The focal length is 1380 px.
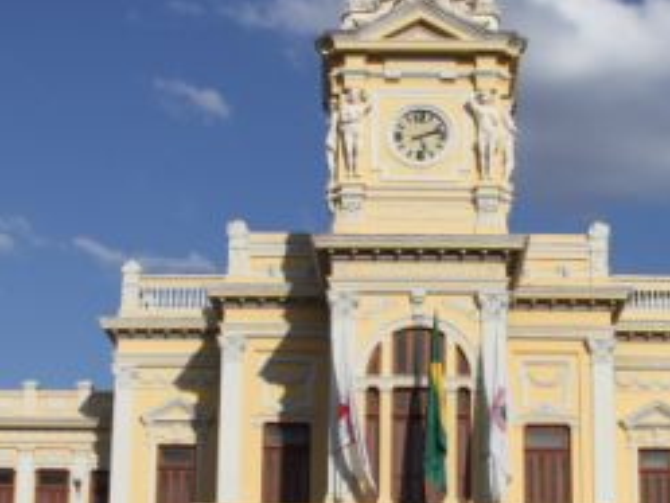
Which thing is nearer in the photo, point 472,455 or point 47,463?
point 472,455

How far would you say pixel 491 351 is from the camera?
3510cm

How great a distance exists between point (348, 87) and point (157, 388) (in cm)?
1107

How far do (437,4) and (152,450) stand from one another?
15804 mm

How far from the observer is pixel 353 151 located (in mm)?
38733

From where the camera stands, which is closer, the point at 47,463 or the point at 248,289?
the point at 248,289

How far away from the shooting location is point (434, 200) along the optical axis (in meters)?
38.1

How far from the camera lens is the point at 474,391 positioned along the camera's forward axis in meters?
35.1

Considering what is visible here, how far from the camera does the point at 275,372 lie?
3926 cm

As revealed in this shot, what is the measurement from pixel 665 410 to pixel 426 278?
9.97 m

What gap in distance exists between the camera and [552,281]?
39.2m

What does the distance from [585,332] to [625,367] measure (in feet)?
11.7

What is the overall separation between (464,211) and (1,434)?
1885 centimetres

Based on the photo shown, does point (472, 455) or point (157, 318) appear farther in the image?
point (157, 318)

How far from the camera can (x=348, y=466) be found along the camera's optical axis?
34.1m

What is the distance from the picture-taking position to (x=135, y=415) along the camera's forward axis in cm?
4234

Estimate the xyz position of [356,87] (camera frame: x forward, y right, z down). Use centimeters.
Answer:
(3942, 64, -460)

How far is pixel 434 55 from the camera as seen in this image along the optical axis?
39701 millimetres

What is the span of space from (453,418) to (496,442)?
66.2 inches

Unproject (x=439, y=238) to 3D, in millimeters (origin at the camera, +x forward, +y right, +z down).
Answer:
(35806, 2742, -339)

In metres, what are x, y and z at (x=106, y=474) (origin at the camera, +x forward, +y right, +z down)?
(46.16, -7.62, 7.48)
